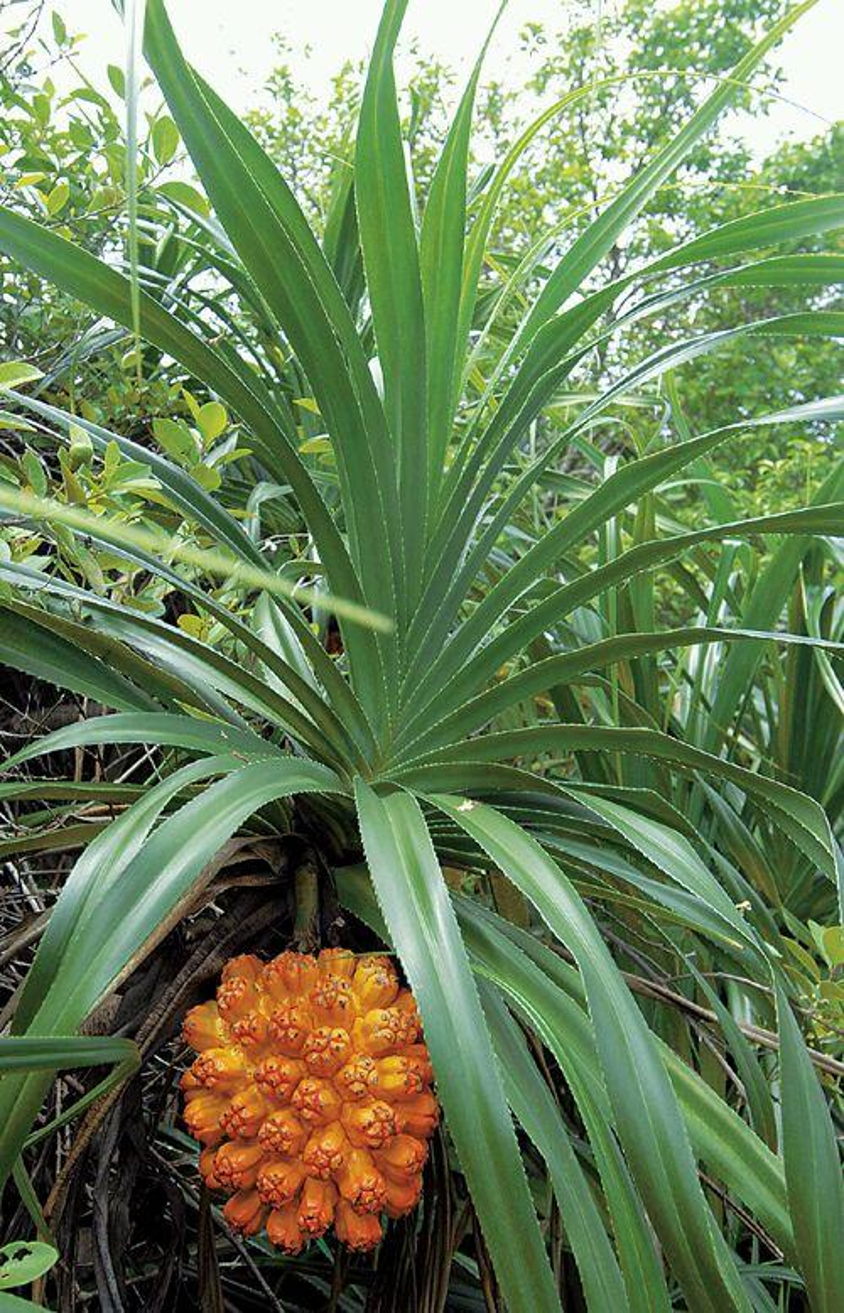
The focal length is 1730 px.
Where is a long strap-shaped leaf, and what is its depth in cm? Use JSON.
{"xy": [458, 1043], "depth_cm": 114.1}
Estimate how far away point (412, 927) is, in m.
1.203
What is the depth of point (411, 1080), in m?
1.297
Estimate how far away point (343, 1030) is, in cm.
130.2
